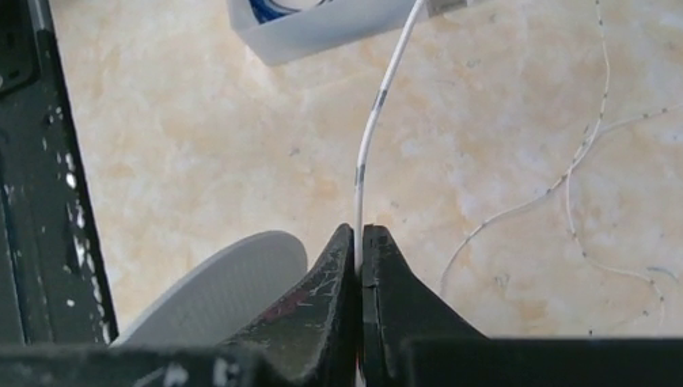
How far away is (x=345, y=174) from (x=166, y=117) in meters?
0.156

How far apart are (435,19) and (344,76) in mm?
81

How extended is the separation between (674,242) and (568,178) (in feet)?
0.248

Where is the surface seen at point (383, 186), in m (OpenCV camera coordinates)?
(0.030, -0.005, 0.414)

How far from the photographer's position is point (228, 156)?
0.449 m

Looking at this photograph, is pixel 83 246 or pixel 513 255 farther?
pixel 83 246

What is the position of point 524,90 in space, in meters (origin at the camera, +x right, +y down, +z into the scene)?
(0.129, -0.073, 0.402)

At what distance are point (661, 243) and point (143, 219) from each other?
0.365 m

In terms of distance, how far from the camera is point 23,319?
45.9 centimetres

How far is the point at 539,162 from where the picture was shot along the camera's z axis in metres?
0.390

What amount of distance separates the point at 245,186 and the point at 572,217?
232 mm

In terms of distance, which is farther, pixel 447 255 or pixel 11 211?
pixel 11 211

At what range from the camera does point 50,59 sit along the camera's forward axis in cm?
51.1

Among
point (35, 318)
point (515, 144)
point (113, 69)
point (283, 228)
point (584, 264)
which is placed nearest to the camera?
point (584, 264)

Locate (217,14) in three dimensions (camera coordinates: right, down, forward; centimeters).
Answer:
(-10.1, -14.7, 47.9)

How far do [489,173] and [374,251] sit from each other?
29.0 centimetres

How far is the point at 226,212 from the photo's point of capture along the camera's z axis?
44.0 cm

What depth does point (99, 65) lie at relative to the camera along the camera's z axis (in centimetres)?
49.7

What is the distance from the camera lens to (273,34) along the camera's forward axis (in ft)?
1.349

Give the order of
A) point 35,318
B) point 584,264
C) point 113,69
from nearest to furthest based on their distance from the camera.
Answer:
point 584,264 < point 35,318 < point 113,69

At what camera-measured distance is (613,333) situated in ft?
1.173

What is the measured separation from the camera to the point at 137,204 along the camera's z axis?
18.11 inches

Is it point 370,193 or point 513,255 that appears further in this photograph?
point 370,193
